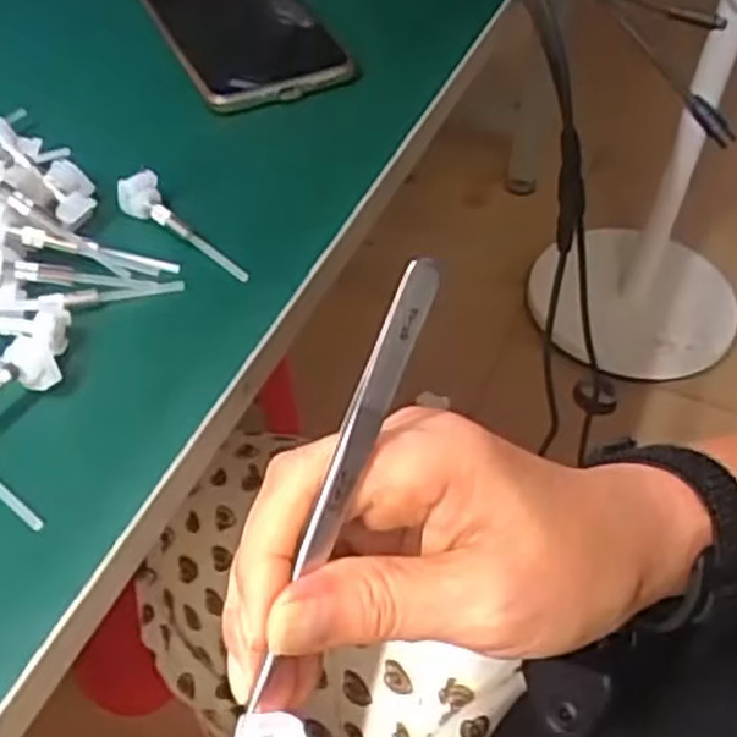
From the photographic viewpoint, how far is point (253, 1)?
759 millimetres

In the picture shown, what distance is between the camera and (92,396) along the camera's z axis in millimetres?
319

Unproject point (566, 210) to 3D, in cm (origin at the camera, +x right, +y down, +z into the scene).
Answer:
(12.4, -9.9, 57.9)

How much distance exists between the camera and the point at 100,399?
32.0cm

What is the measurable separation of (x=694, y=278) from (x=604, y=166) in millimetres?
485

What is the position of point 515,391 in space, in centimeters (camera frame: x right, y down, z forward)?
(21.9, 3.4, 138.7)

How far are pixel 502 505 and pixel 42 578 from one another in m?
0.14

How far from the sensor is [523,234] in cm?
151.6

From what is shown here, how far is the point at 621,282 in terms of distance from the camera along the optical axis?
1.30 meters

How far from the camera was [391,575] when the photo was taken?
240 millimetres

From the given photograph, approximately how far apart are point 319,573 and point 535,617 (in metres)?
0.06

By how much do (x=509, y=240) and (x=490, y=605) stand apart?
1.30 m

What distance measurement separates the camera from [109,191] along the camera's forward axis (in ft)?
1.25

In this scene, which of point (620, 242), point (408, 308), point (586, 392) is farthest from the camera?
point (620, 242)

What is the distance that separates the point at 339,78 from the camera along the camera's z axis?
440mm

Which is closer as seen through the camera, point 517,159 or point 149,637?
point 149,637

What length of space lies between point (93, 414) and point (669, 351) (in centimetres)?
106.7

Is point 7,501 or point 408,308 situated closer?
point 408,308

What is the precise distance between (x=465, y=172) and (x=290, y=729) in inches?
48.33

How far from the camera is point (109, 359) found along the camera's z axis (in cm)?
33.3

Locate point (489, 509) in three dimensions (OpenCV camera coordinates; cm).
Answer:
(3.2, 3.7, 24.5)

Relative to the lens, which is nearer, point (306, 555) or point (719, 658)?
point (306, 555)

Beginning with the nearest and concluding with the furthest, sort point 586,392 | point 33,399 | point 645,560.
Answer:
point 645,560, point 33,399, point 586,392
